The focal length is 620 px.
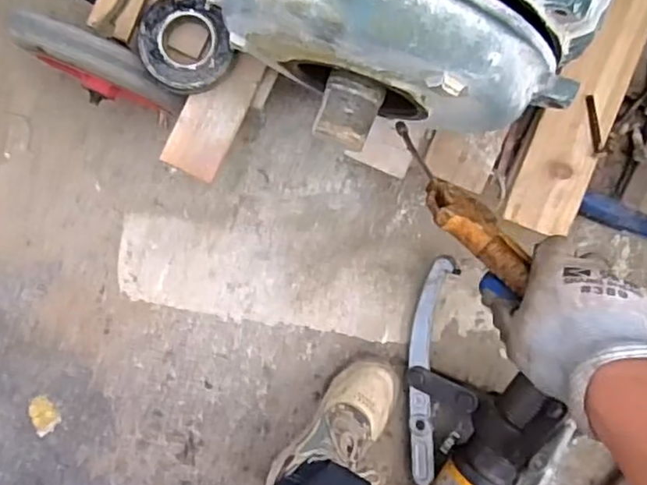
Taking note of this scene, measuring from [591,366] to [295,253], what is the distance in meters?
0.71

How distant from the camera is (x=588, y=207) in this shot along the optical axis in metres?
0.82

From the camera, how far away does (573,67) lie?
2.508 ft

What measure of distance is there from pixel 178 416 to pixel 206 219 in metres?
0.34

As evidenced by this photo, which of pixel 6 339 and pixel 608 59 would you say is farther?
pixel 6 339

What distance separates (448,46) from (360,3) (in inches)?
2.75

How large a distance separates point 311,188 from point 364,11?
0.62 metres

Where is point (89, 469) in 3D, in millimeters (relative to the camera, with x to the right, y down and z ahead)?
(-407, 393, 1049)

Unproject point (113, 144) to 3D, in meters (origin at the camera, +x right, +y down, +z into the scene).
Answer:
(-0.356, -0.166, 1.014)

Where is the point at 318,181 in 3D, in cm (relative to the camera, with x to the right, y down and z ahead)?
(-1.1, -10.3, 104.7)

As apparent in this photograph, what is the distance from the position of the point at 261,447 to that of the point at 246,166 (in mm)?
477

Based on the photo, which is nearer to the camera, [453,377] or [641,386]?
[641,386]

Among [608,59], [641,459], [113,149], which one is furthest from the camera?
[113,149]

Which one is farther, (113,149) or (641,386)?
(113,149)

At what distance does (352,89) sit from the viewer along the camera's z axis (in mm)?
551

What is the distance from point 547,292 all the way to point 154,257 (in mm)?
761

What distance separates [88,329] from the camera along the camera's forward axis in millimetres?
1047

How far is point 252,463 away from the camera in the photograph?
3.483 ft

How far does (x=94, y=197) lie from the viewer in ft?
3.36

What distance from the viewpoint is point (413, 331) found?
1.05 metres

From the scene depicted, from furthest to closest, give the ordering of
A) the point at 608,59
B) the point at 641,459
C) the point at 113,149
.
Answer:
the point at 113,149 > the point at 608,59 > the point at 641,459

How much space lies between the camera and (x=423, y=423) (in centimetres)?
103.5

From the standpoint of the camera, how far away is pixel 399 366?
3.494 ft
